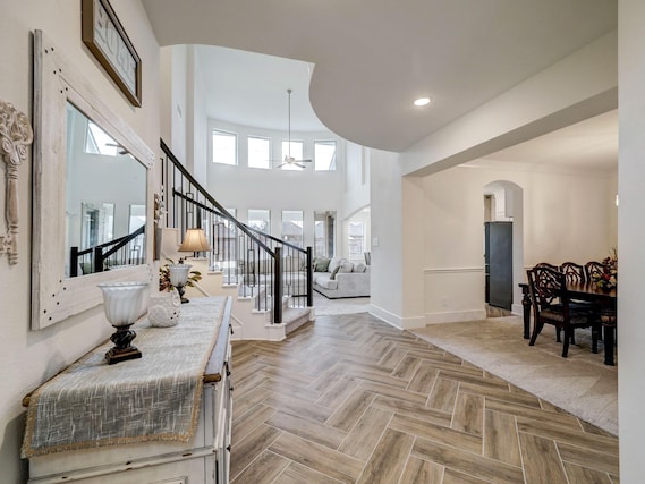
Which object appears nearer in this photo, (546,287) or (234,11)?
(234,11)

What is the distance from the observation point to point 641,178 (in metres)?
1.00

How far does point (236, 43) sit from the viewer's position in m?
2.05

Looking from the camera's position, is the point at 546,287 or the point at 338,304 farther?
the point at 338,304

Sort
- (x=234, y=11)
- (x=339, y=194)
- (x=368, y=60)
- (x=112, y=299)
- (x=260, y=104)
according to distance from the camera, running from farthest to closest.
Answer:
(x=339, y=194)
(x=260, y=104)
(x=368, y=60)
(x=234, y=11)
(x=112, y=299)

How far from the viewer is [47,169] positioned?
0.86 meters

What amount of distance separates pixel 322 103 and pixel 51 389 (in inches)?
114

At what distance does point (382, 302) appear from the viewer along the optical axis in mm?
4782

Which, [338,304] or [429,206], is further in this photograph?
[338,304]

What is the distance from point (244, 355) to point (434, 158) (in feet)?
10.8

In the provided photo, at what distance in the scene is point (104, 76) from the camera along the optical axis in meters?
1.27

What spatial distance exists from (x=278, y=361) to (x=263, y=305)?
4.52 feet

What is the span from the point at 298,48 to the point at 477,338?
156 inches

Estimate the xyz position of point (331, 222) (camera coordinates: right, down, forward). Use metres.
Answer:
(0.30, -0.67, 9.82)

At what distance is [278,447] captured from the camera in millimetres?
1793

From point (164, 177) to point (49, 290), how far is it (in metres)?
2.53

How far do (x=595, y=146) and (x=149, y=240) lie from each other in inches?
236

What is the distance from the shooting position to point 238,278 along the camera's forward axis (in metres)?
4.15

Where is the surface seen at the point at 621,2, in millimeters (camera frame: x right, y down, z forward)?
(1100, -881, 1062)

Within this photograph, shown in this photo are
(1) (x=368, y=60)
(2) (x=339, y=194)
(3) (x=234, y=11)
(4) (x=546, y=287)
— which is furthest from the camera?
(2) (x=339, y=194)

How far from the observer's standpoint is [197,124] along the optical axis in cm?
615

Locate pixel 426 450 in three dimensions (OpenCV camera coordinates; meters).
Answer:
(0.65, 1.30, 1.78)

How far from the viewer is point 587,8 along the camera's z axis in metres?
1.69
